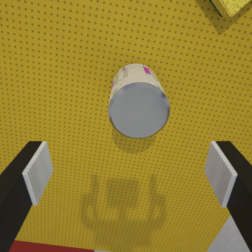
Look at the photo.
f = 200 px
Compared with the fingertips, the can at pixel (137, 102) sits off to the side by 1.2 cm to the right.
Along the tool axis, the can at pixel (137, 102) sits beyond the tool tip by 12.7 cm.
